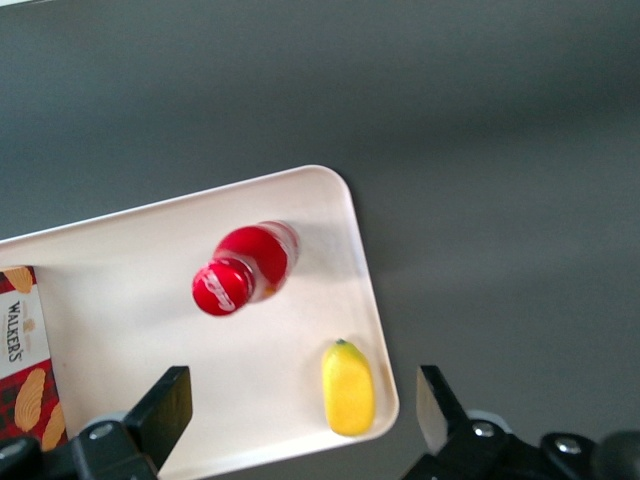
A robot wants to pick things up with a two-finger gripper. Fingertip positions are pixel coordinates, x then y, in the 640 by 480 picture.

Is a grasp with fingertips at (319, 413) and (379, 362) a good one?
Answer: Yes

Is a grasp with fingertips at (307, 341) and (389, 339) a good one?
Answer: No

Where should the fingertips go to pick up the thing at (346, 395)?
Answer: [[312, 382], [382, 379]]

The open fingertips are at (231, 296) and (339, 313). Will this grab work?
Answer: No

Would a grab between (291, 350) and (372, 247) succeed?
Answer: No

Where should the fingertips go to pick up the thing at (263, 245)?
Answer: [[205, 213], [284, 331]]

